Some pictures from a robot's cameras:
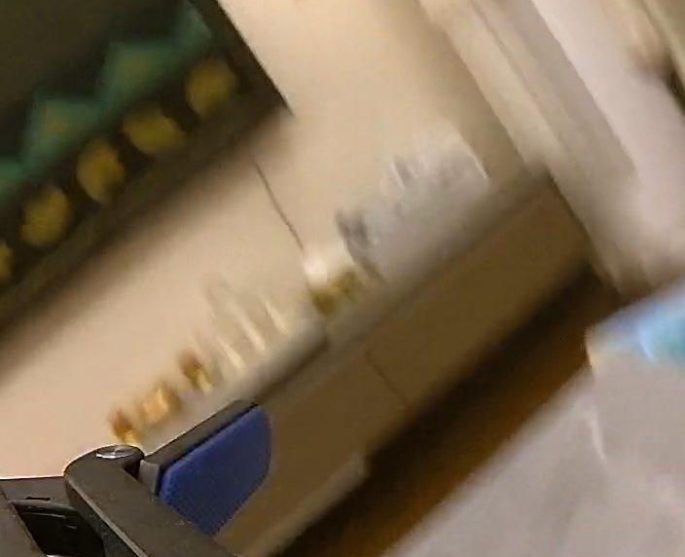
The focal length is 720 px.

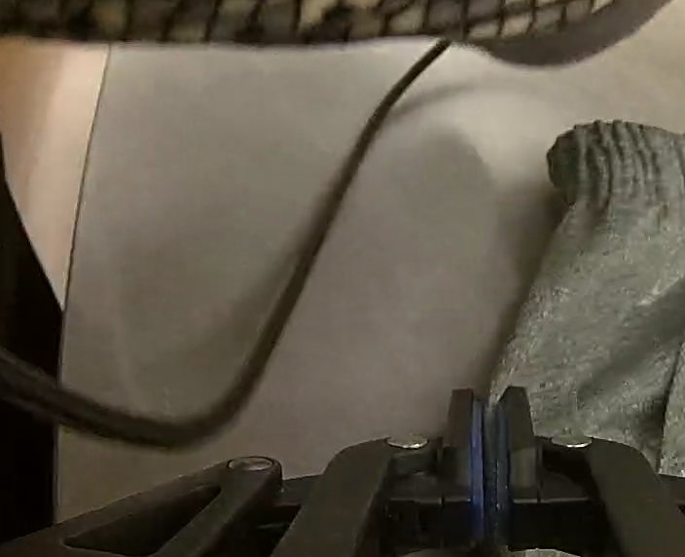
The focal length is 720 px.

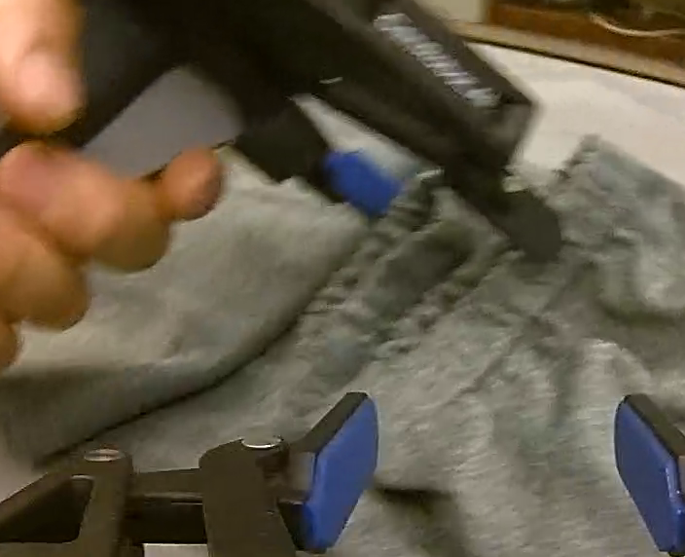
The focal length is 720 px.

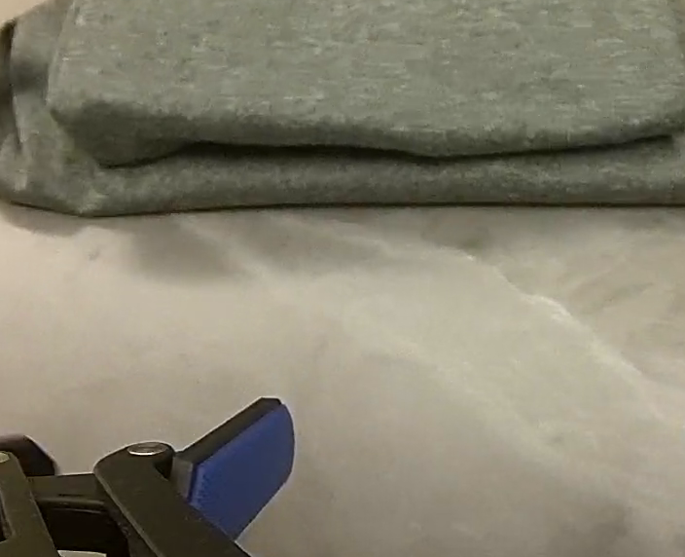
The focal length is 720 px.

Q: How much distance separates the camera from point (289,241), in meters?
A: About 0.23 m.
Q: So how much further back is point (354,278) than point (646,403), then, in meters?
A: 0.04 m behind.
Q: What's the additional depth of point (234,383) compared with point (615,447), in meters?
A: That's about 0.03 m.
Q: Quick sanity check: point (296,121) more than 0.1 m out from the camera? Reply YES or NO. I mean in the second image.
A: YES
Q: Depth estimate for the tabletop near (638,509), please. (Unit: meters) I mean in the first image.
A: Depth: 0.43 m.
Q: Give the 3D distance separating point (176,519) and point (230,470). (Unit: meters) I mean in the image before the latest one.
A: approx 0.01 m
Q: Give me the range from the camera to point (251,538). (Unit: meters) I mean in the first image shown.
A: Somewhere near 1.46 m.
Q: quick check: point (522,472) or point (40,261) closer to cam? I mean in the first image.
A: Point (522,472) is closest.
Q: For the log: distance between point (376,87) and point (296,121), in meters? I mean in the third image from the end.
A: Looks like 0.03 m.
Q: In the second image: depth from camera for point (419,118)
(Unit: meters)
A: It's roughly 0.23 m from the lens.
